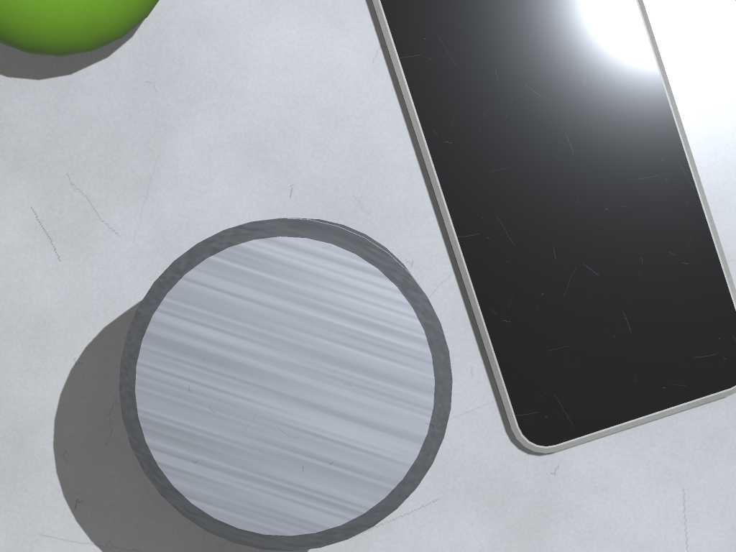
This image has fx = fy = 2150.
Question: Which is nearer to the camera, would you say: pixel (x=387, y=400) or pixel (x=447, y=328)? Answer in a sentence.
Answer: That's pixel (x=387, y=400).

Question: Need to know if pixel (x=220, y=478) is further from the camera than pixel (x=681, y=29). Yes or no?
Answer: no

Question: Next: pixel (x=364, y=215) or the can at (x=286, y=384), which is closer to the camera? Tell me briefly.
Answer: Going with the can at (x=286, y=384).

